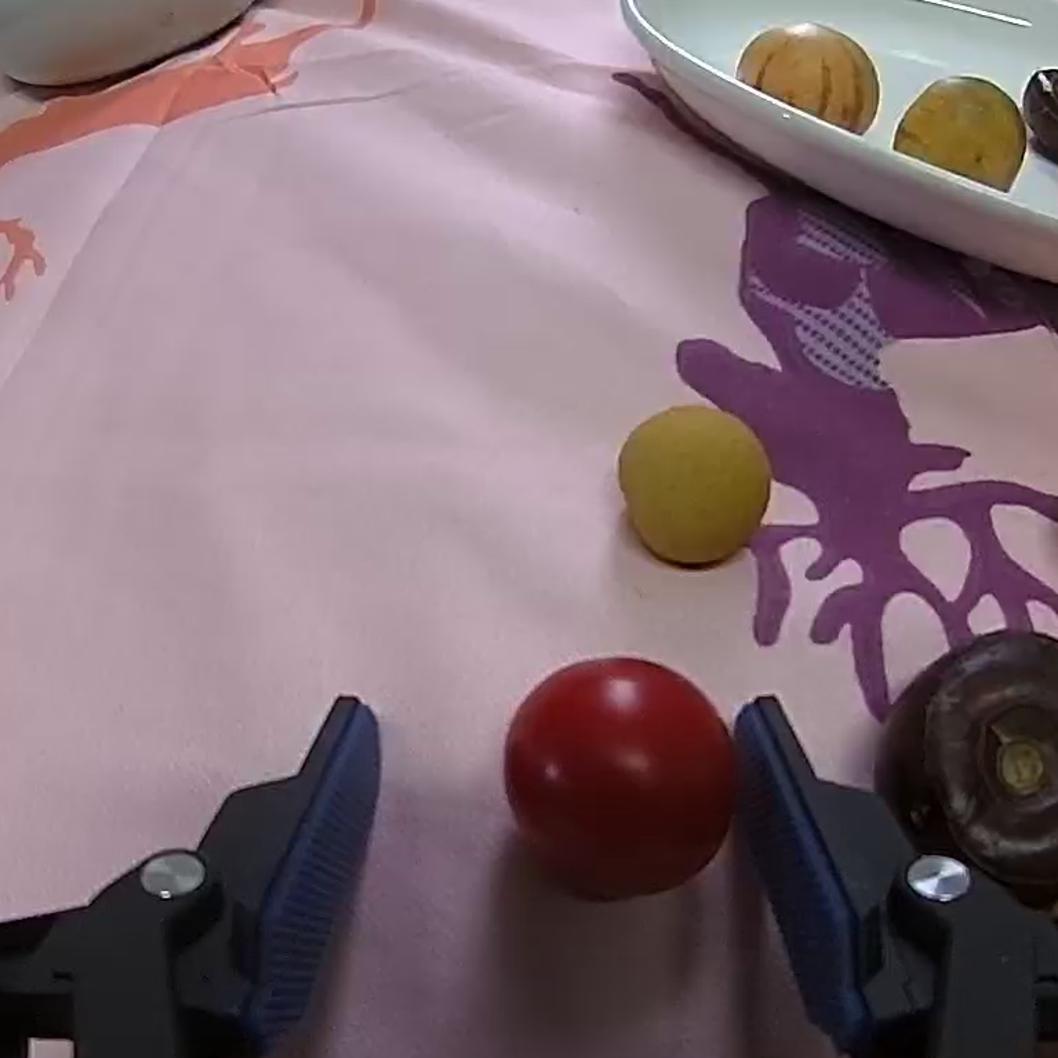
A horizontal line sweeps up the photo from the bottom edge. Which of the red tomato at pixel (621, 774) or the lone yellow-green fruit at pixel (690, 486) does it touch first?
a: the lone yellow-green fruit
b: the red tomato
b
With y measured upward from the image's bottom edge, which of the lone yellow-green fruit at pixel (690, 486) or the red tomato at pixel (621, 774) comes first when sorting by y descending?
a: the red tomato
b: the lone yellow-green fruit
b
